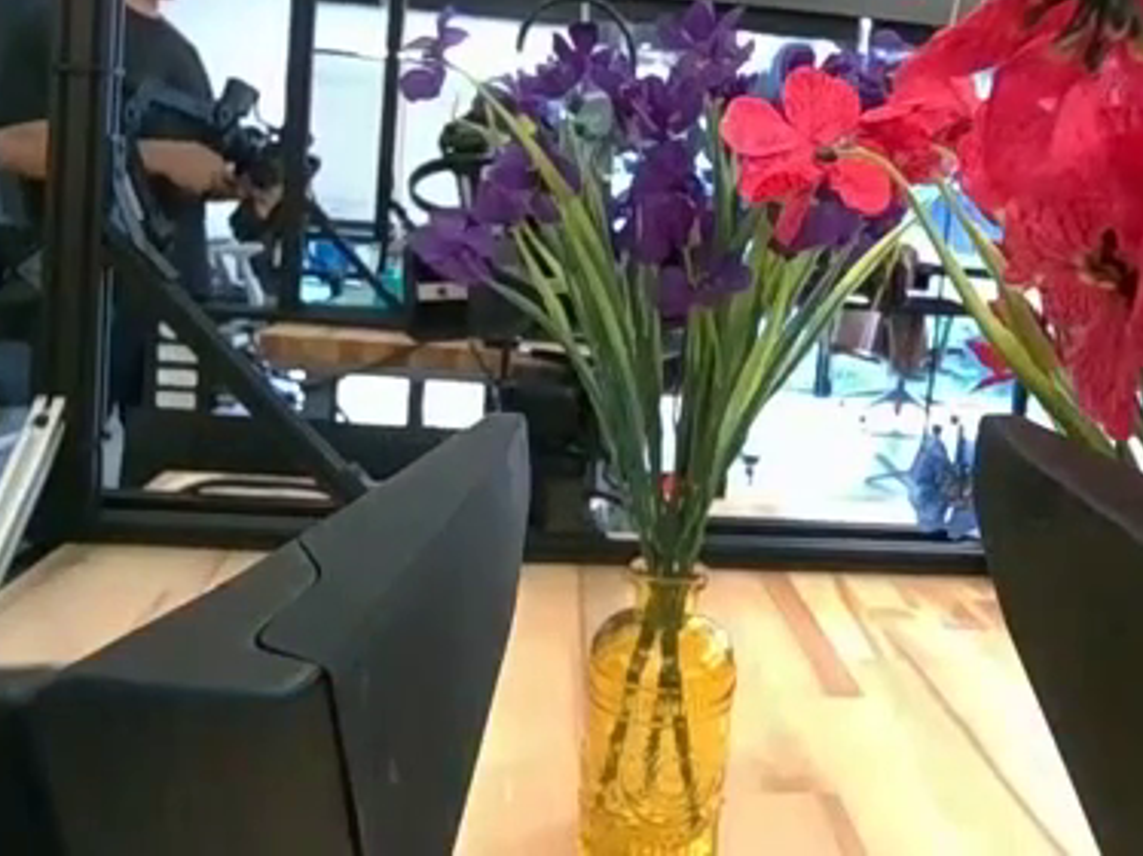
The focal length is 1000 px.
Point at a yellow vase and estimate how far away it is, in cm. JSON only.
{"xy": [664, 655], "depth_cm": 41.1}
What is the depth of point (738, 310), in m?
0.379
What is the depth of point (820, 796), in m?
0.475
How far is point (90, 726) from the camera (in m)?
0.038
